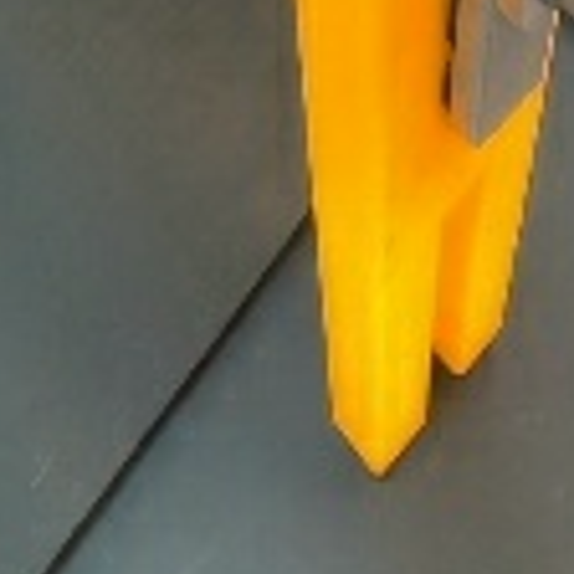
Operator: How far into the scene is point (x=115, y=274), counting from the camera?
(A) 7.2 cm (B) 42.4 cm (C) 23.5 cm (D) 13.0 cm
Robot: C
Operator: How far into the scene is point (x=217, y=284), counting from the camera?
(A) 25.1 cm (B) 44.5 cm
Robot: A
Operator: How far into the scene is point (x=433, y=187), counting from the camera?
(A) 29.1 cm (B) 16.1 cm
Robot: B
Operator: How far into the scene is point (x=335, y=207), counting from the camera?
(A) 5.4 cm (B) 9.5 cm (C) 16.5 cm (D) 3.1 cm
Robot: C
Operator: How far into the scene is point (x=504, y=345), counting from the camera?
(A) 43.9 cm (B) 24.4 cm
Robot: B
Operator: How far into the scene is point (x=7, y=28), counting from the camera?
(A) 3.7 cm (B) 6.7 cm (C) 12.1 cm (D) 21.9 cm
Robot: D
